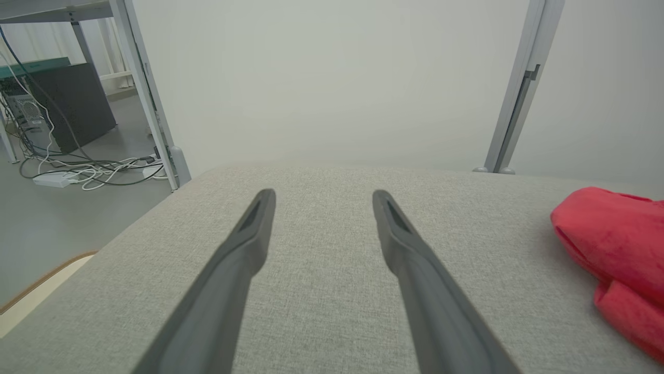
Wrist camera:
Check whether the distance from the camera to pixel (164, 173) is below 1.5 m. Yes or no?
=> yes
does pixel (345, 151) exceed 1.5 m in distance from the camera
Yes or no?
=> no
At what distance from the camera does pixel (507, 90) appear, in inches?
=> 23 in or so.
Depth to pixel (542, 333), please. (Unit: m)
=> The depth is 0.18 m.
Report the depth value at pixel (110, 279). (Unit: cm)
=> Roughly 24 cm from the viewpoint.
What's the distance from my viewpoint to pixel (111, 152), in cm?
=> Depth: 141 cm.
